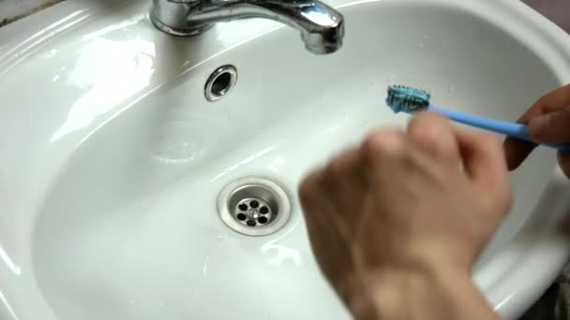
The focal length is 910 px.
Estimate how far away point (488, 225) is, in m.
0.498
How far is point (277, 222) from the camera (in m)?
0.788
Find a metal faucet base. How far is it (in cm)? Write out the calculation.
Position in the image: (177, 30)
Endpoints: (150, 20), (207, 30)
Size in pixels = sqrt((207 - 150)**2 + (30 - 20)**2) = 58 px
True size ~ 4.4 cm
Distance = focal length * true size / size in pixels = 910 * 4.4 / 58 = 69.0 cm
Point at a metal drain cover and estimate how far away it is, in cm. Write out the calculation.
Position in the image: (254, 206)
Endpoints: (217, 202), (290, 210)
Size in pixels = sqrt((290 - 217)**2 + (210 - 202)**2) = 73 px
True size ~ 6.3 cm
Distance = focal length * true size / size in pixels = 910 * 6.3 / 73 = 78.5 cm
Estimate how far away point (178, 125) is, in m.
0.726
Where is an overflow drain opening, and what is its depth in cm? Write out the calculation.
Position in the image: (220, 82)
Endpoints: (207, 99), (233, 66)
Size in pixels = sqrt((233 - 207)**2 + (99 - 66)**2) = 42 px
True size ~ 3.4 cm
Distance = focal length * true size / size in pixels = 910 * 3.4 / 42 = 73.7 cm
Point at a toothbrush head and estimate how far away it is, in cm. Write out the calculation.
Position in the image: (407, 99)
Endpoints: (386, 97), (428, 101)
Size in pixels = sqrt((428 - 386)**2 + (101 - 97)**2) = 42 px
True size ~ 3.0 cm
Distance = focal length * true size / size in pixels = 910 * 3.0 / 42 = 65.0 cm
